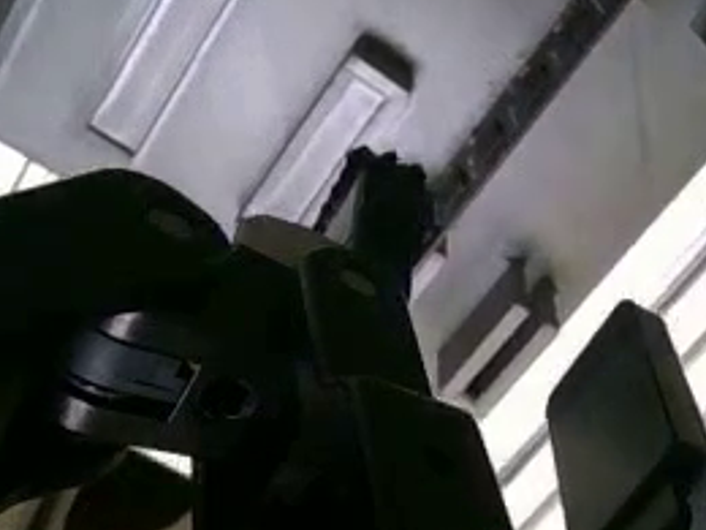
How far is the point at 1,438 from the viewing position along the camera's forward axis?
0.297ft

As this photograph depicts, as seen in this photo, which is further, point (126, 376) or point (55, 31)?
point (55, 31)

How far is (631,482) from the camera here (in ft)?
0.398

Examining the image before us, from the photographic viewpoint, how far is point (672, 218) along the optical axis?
0.930 ft

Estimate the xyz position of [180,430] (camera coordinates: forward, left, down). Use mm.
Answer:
(102, 16, 16)

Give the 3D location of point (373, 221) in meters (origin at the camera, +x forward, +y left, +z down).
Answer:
(0.134, -0.003, -0.005)

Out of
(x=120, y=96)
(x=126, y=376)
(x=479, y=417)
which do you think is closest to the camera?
(x=126, y=376)

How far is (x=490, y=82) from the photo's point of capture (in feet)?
0.865

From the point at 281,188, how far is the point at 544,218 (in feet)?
0.224

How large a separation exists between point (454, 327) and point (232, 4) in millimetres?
102

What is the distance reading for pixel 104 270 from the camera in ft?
0.324

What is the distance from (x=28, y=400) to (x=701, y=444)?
7.1 cm

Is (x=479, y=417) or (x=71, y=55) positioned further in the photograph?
(x=479, y=417)

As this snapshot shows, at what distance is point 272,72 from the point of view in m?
0.266

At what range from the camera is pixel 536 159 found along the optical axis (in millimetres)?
272

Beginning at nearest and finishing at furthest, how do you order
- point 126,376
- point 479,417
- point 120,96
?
point 126,376
point 120,96
point 479,417

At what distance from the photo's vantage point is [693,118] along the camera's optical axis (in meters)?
0.266

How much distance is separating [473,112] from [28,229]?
182mm

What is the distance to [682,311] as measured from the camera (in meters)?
0.296

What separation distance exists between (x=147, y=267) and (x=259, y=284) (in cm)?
1.3

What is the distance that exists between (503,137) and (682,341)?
90 millimetres

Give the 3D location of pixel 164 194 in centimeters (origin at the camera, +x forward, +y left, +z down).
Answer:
(11.4, 1.9, -0.7)

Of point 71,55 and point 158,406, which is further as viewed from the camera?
point 71,55
